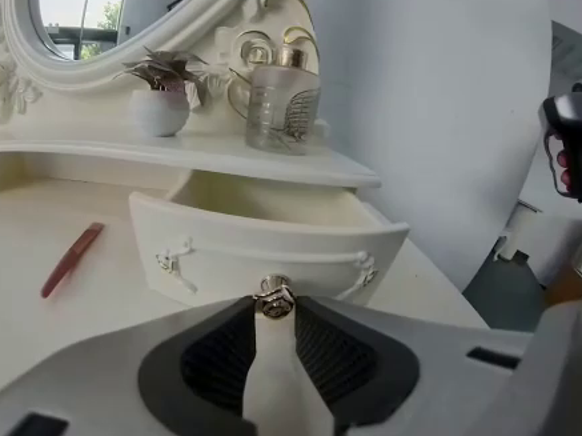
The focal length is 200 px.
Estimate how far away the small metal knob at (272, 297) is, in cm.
10.7
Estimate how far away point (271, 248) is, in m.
0.10
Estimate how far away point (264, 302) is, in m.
0.10
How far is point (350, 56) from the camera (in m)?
0.43
